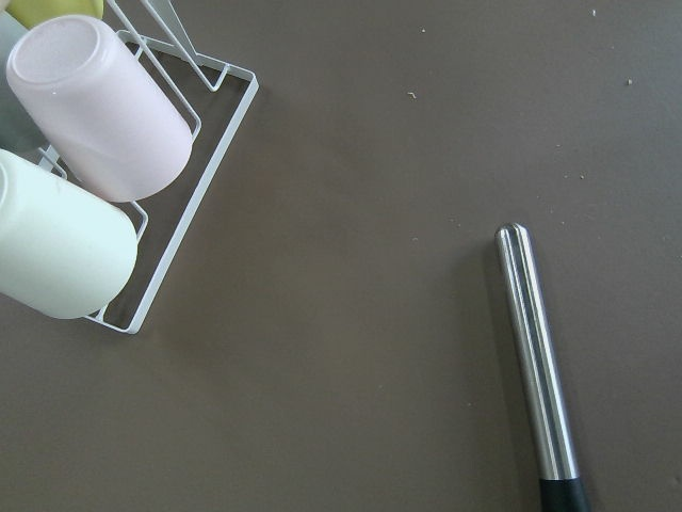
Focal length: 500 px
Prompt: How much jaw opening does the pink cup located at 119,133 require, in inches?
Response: Best guess: 2.5 inches.

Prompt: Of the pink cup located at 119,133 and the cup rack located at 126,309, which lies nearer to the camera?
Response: Should be the pink cup.

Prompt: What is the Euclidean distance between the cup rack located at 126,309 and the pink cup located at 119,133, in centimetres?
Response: Looks like 15.7 centimetres.

